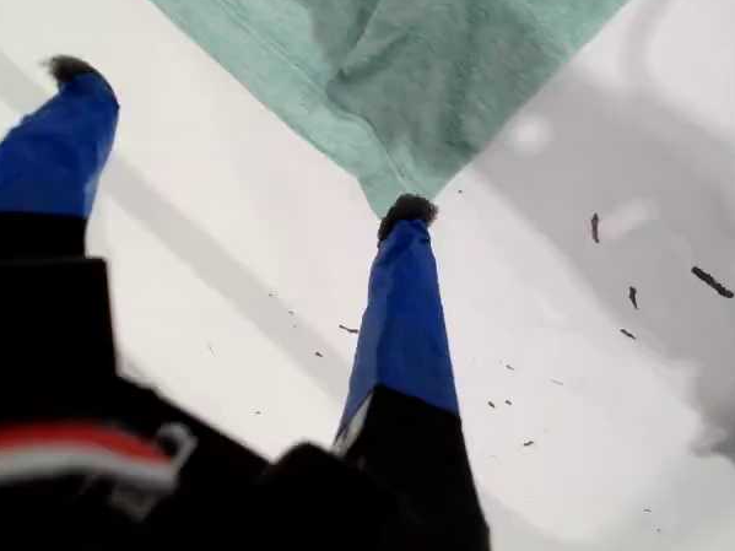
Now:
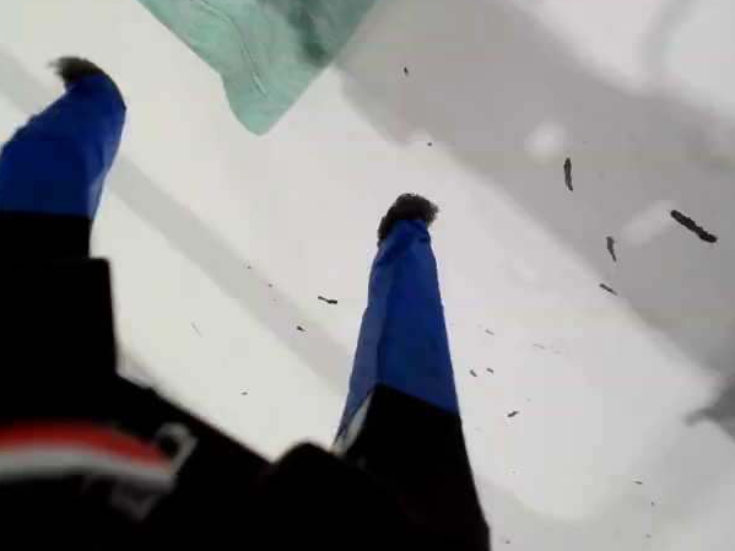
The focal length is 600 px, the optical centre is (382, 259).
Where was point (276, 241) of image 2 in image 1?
[301, 273]
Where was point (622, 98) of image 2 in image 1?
[652, 165]
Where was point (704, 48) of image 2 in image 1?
[733, 125]
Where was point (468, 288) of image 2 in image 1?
[490, 326]
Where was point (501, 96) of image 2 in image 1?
[535, 155]
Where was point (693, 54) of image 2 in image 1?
[722, 130]
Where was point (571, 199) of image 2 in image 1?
[597, 250]
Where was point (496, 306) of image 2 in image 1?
[517, 343]
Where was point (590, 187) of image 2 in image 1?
[617, 241]
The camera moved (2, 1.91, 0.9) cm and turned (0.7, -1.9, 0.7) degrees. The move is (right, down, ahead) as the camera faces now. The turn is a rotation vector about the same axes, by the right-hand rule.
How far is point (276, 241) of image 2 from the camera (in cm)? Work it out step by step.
Same point in image 1: (301, 273)
Lens distortion: small
With the camera's turn undone = (301, 273) rotated by (-0.7, 1.9, -0.7) degrees = (321, 281)
Shift in x = 321 - 276 = 45 px
Pixels from centre = 321 - 382 = -61 px
Depth = (focal length * move right - pixels from centre * move ahead) / shift = (600 * 2 - (-61) * 0.9) / 45 = (1200 - (-54.9)) / 45 = 1254.9 / 45 = 27.9 cm
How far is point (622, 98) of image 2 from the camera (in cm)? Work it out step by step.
Same point in image 1: (652, 165)
Lens distortion: small
With the camera's turn undone = (652, 165) rotated by (-0.7, 1.9, -0.7) degrees = (675, 168)
Shift in y = 168 - 98 = 70 px
Pixels from centre = 168 - 259 = -91 px
Depth = (focal length * move down - pixels from centre * move ahead) / shift = (600 * 1.91 - (-91) * 0.9) / 70 = (1146 - (-81.9)) / 70 = 1227.9 / 70 = 17.5 cm
